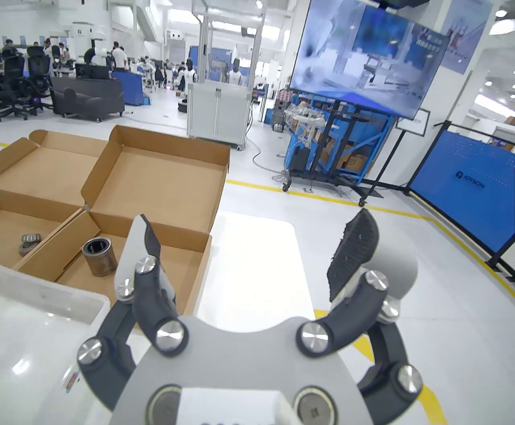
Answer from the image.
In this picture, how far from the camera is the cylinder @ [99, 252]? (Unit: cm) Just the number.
37.8

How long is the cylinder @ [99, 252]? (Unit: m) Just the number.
0.086

